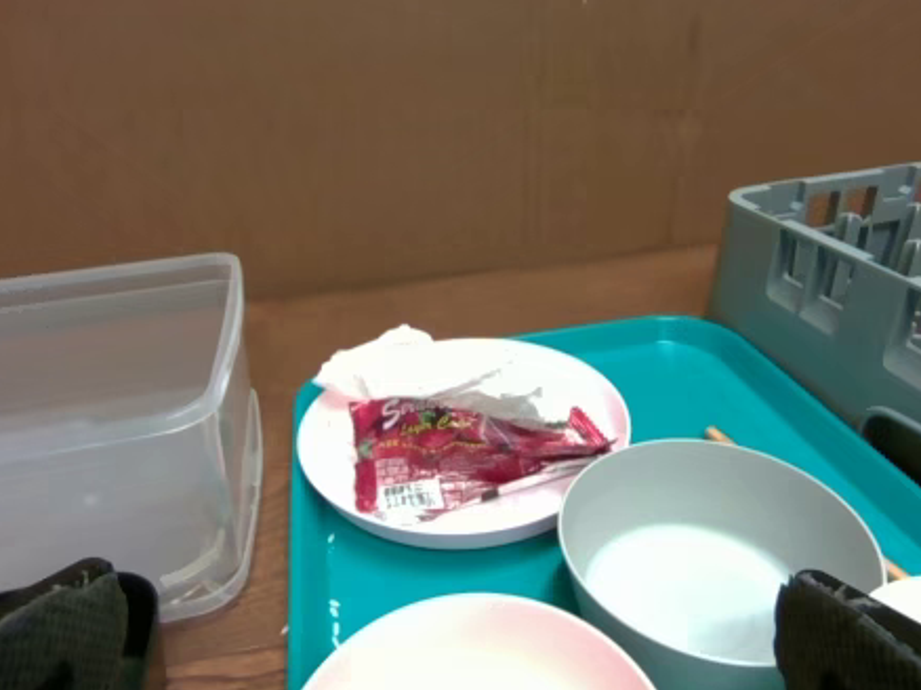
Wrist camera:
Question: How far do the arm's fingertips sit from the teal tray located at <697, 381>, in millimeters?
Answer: About 387 millimeters straight-line.

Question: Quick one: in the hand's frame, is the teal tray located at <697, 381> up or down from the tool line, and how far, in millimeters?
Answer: The up/down move of the end effector in its own frame that lines it up with the teal tray located at <697, 381> is 140 millimeters down.

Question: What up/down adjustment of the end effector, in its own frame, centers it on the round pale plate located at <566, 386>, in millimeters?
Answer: It's 132 millimeters down.

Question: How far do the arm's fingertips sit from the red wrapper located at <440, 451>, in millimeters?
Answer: About 252 millimeters straight-line.

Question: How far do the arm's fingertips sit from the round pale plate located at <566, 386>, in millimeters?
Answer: About 339 millimeters straight-line.

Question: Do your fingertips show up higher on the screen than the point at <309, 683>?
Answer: Yes.

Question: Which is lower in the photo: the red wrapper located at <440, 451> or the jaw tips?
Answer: The jaw tips are lower in the photo.

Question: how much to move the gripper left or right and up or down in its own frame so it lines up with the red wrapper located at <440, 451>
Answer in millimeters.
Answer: Move the gripper 7 millimeters left and 123 millimeters down.

